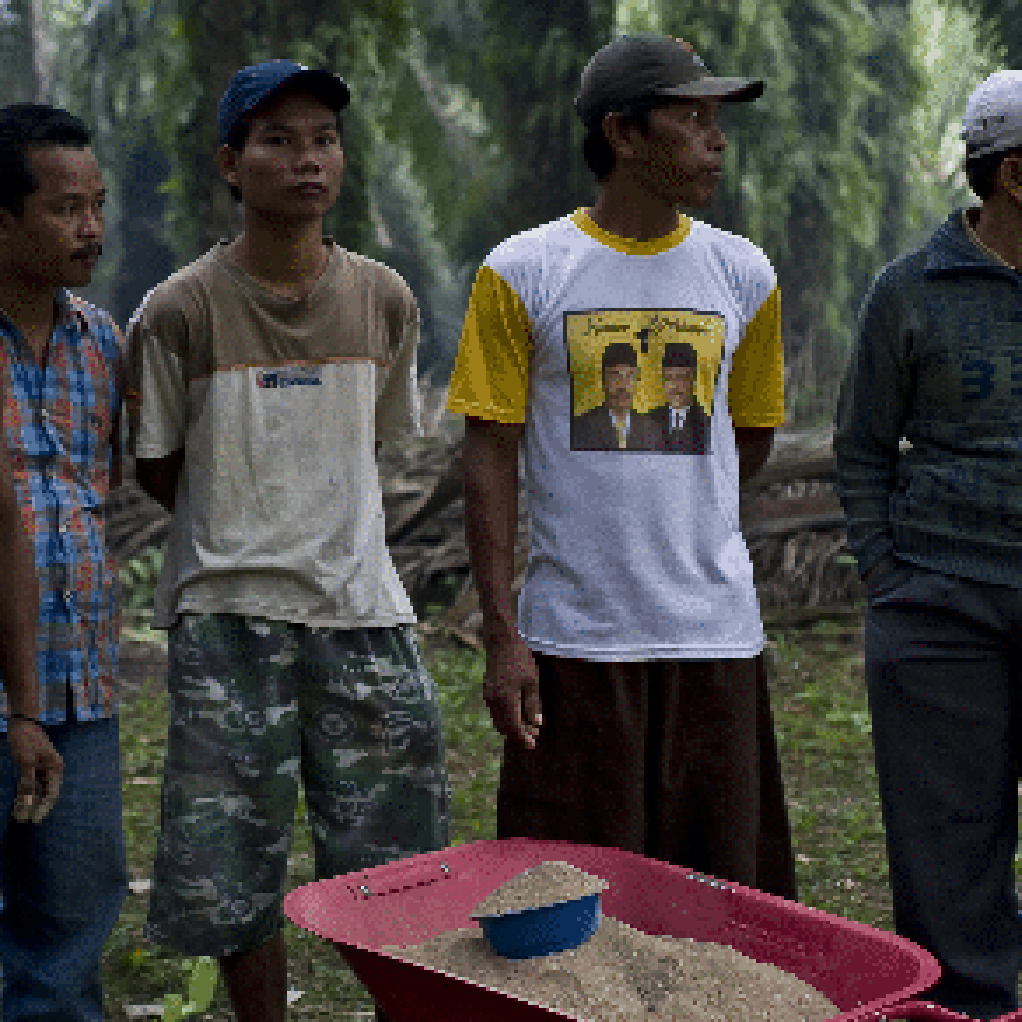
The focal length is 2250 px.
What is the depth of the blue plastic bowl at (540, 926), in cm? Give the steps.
Opposite edges: (483, 939), (601, 915)
Actual size ≈ 19.9 cm
Size in the image = √((601 - 483)² + (939 - 915)²) = 120 px
Distance from the camera = focal length × actual size / size in the image = 2250 × 19.9 / 120 = 373.1 cm
